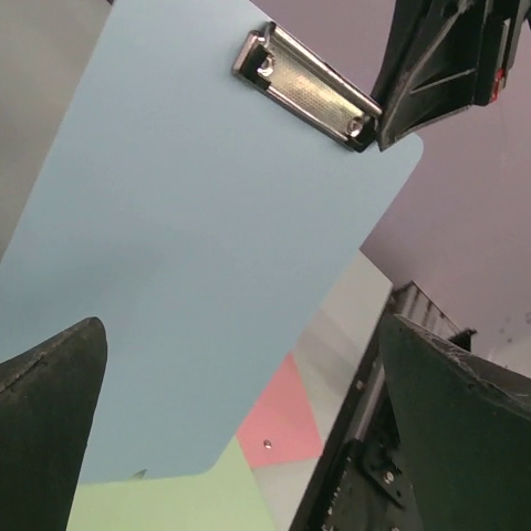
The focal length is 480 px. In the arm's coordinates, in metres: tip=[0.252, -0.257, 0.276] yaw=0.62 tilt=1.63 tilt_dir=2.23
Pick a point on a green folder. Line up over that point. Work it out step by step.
Green folder: pixel (206, 502)
Where the gripper would land: (27, 527)
Offset right in the image ≈ 0.132 m
Offset up in the image ≈ 0.037 m
Image right, in the arm's axes = (cos(yaw), sin(yaw)) = (cos(0.62), sin(0.62)) = (0.814, 0.581)
Image up, in the arm's axes = (-sin(yaw), cos(yaw)) = (-0.581, 0.814)
Move = offset right * image right + offset up * image up = 0.132 * (0.814, 0.581) + 0.037 * (-0.581, 0.814) = (0.086, 0.107) m
New position = tip + move = (0.252, -0.257) + (0.086, 0.107) = (0.338, -0.150) m
Length of the move = sqrt(0.086^2 + 0.107^2) = 0.137 m
Lined up before the move (within 0.02 m)? 0.137 >= 0.02, so no
